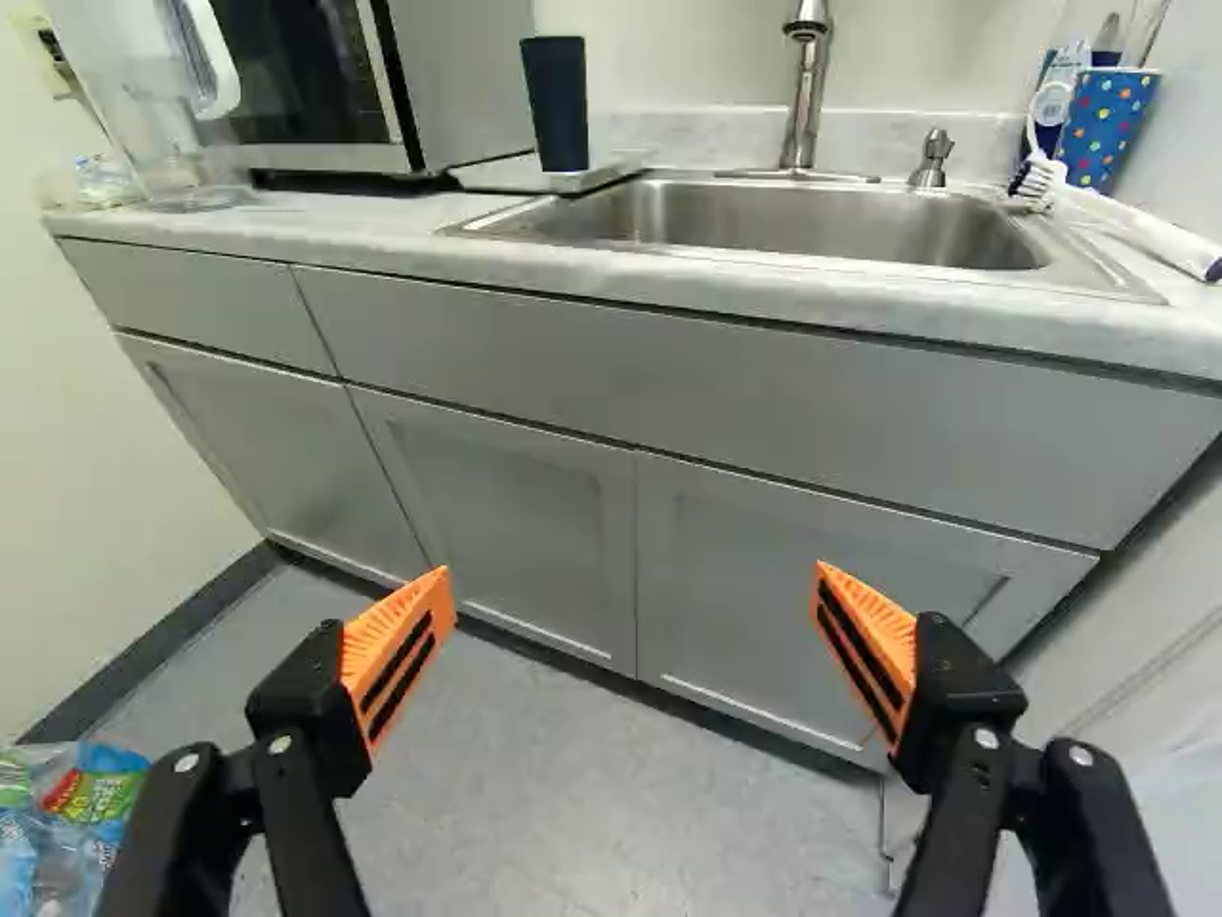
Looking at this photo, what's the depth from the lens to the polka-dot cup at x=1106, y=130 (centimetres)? 52.6 centimetres or so.
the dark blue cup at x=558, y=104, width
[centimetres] I'd put it at 7.6 centimetres.
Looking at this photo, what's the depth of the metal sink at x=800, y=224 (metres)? 0.726 metres.
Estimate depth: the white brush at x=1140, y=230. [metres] 0.406 metres from the camera.
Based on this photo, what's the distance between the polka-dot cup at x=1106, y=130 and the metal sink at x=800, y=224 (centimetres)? Best guess: 36.7 centimetres.
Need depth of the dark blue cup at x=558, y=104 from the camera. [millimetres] Somewhere near 615 millimetres.
